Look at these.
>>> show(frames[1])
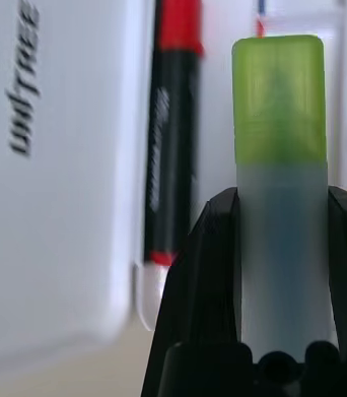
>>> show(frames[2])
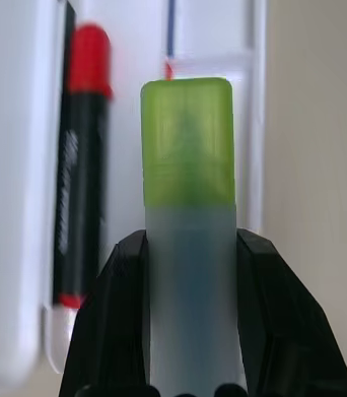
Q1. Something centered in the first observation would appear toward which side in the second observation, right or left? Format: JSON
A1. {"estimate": "left"}

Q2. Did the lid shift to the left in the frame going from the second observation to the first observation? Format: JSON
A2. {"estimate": "no"}

